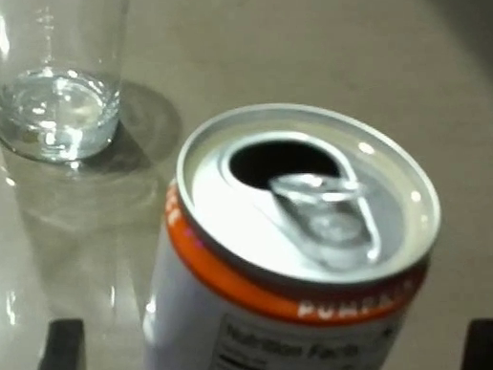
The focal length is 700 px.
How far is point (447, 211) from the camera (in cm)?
34.2
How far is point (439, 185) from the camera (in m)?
0.35
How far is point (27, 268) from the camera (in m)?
0.30
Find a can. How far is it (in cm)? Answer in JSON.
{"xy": [282, 307], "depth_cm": 13.9}
